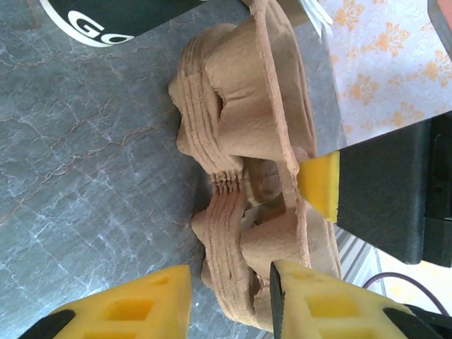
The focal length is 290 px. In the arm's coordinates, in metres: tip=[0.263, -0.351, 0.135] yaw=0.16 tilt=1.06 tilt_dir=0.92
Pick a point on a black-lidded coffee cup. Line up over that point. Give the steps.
Black-lidded coffee cup: at (99, 16)
Spot straight below the gripper: (70, 254)
Offset right in the picture ≈ -0.014 m, ignoring height (the point only appears right of the landing spot because of the viewpoint)
Offset up in the picture ≈ 0.128 m
Picture right, in the arm's axes = (cos(yaw), sin(yaw)) = (cos(0.16), sin(0.16)) = (0.987, 0.159)
Picture up, in the arm's axes = (-sin(yaw), cos(yaw)) = (-0.159, 0.987)
Move = offset right × picture right + offset up × picture up = -0.014 × (0.987, 0.159) + 0.128 × (-0.159, 0.987) = (-0.034, 0.124) m
Goal = tip + move = (0.263, -0.351) + (-0.034, 0.124) = (0.229, -0.227) m
Length of the move = √((-0.034)² + 0.124²) = 0.129 m
Lined up to begin with (within 0.02 m)? 0.129 ≥ 0.02, so no
